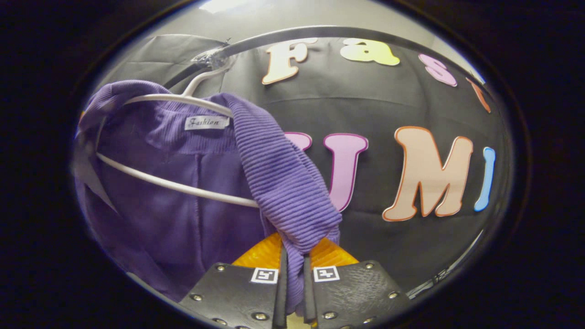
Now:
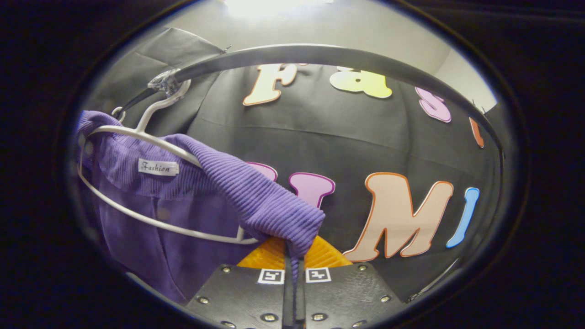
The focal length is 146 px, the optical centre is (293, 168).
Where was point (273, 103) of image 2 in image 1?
[293, 78]
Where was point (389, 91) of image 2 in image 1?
[397, 59]
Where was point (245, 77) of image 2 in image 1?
[256, 61]
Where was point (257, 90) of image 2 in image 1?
[274, 69]
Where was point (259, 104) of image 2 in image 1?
[280, 81]
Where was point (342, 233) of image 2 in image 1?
[380, 190]
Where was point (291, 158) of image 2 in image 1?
[322, 122]
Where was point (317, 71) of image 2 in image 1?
[326, 47]
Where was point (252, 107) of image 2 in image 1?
[273, 84]
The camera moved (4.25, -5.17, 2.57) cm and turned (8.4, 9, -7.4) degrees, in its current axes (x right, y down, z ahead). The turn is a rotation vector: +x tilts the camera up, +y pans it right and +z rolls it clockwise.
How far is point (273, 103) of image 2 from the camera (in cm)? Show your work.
Same point in image 1: (293, 78)
Lens distortion: too large to triangulate
Estimated depth ≈ 47.9 cm
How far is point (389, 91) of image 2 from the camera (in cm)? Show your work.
Same point in image 1: (397, 59)
Lens distortion: too large to triangulate
Estimated depth ≈ 38.6 cm
